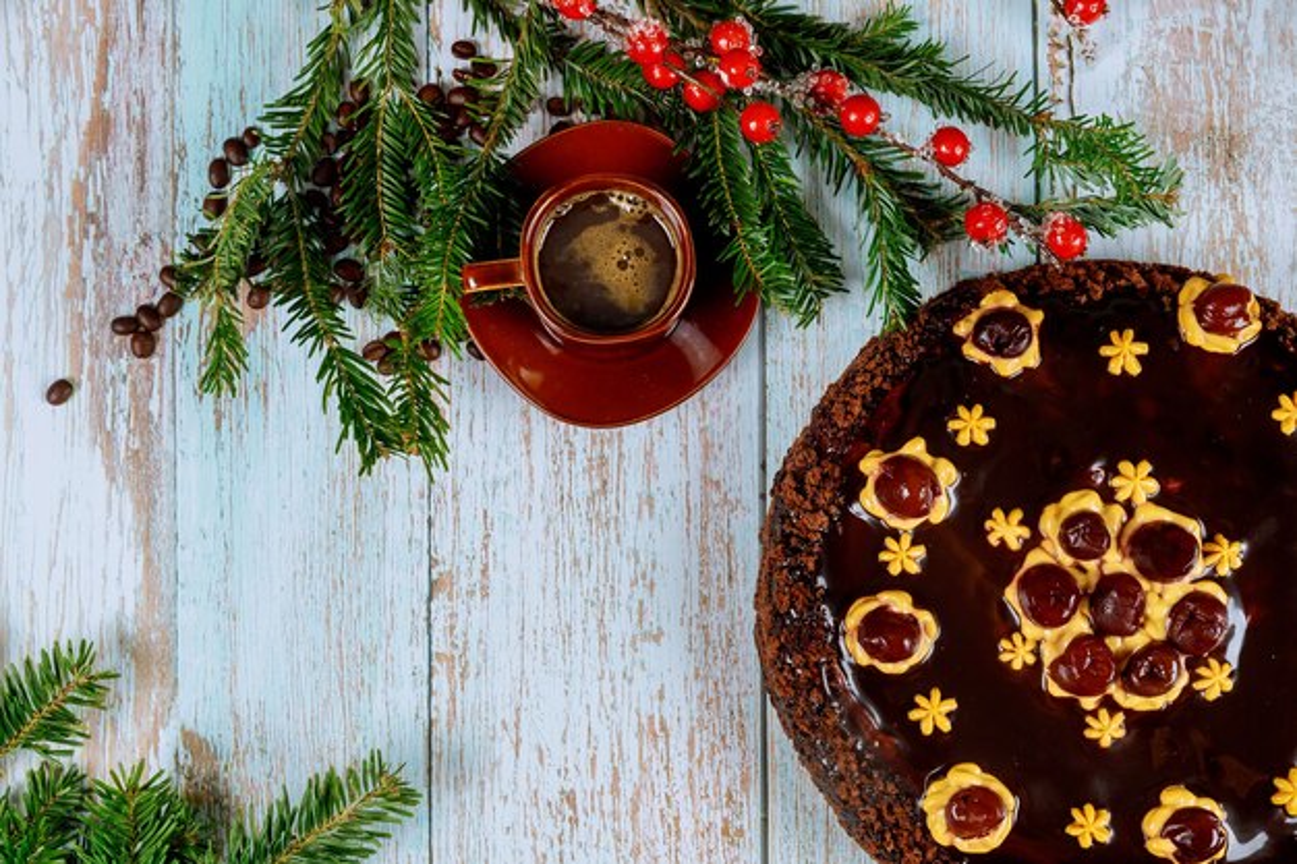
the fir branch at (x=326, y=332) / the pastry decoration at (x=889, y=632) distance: 29 cm
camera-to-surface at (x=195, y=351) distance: 102 cm
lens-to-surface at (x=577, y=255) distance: 96 cm
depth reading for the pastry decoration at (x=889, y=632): 88 cm
